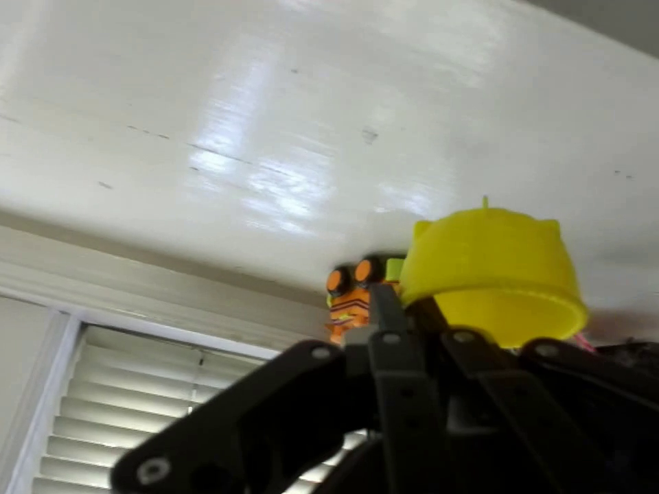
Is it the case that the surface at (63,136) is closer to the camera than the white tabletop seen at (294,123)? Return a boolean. false
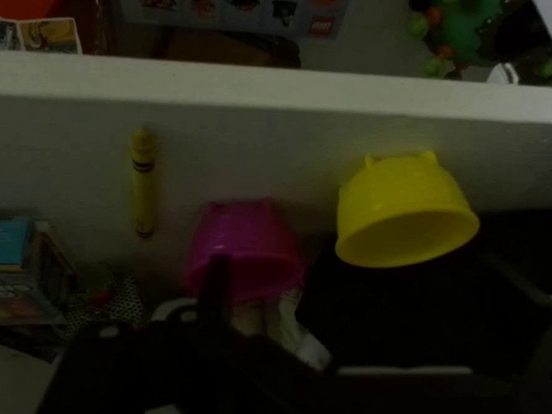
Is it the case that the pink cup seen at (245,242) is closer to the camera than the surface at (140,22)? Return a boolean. true
